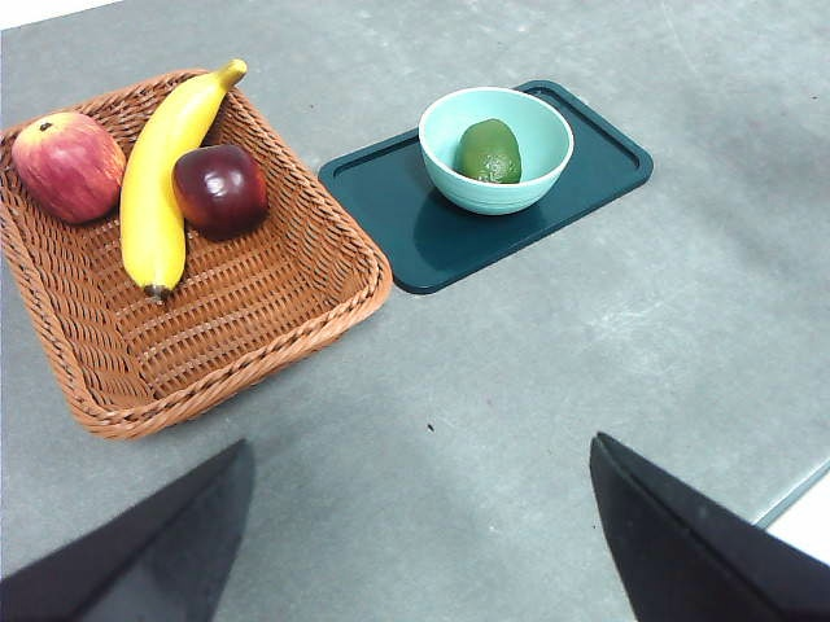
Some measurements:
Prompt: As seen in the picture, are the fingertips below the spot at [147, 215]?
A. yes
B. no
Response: A.

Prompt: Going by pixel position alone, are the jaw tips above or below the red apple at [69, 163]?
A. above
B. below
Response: B.

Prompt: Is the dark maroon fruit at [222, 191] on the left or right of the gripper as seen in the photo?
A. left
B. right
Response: A.

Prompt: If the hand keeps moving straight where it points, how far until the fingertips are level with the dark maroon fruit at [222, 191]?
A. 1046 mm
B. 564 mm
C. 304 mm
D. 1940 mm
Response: C.

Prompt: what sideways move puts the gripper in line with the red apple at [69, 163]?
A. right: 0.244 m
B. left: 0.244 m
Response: B.

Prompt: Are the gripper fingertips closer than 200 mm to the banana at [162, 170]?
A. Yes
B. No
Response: B.

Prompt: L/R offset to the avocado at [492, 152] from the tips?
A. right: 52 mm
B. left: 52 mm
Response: A.

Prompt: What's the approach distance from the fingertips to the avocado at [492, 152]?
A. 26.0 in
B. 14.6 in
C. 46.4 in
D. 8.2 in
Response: B.

